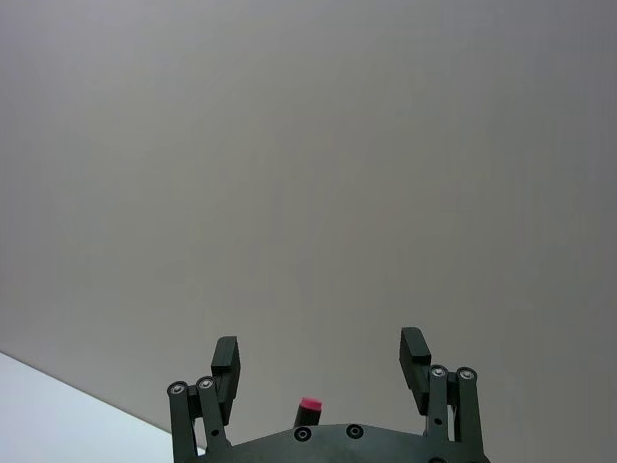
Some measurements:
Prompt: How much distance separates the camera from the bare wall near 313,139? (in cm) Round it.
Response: Roughly 33 centimeters

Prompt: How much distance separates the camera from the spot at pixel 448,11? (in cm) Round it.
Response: Roughly 26 centimeters

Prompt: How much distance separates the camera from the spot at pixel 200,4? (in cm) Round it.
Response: Roughly 37 centimeters

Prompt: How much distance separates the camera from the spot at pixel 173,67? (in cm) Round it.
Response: Roughly 40 centimeters

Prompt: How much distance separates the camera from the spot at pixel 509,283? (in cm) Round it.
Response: Roughly 26 centimeters

